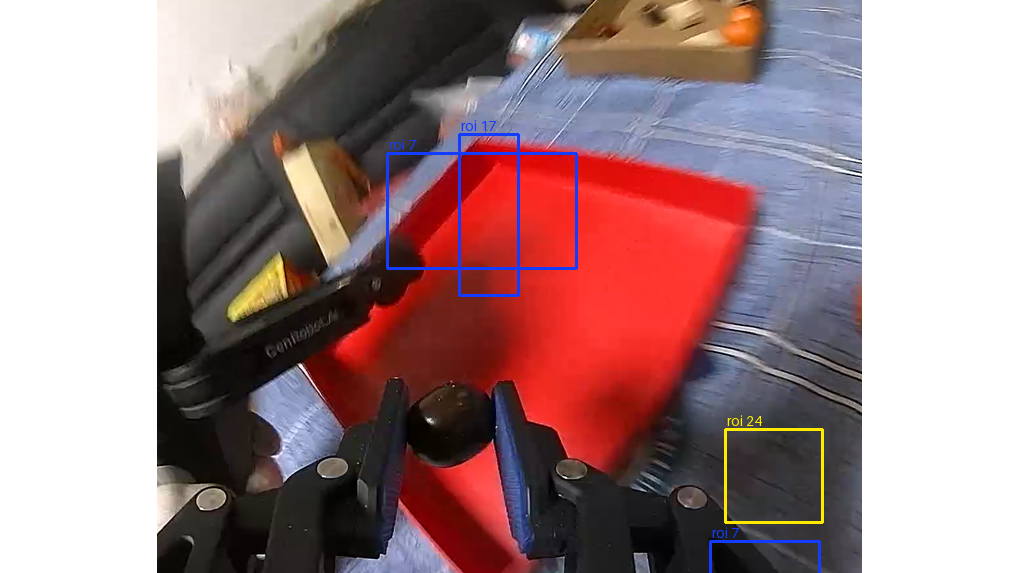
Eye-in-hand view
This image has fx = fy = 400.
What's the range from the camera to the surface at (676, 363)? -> 156 mm
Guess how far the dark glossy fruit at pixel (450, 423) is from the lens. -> 108 mm
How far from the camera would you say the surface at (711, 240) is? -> 215 mm
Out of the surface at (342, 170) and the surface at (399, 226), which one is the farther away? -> The surface at (342, 170)
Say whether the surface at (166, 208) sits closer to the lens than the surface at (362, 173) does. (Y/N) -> Y
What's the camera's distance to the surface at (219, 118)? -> 939 mm
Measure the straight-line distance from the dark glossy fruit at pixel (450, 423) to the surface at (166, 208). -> 126 mm
